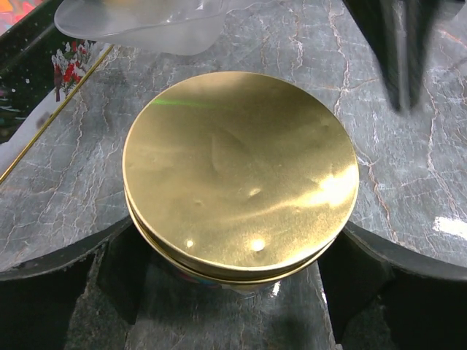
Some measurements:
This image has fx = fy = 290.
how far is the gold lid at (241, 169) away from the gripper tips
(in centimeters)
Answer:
about 6.0 cm
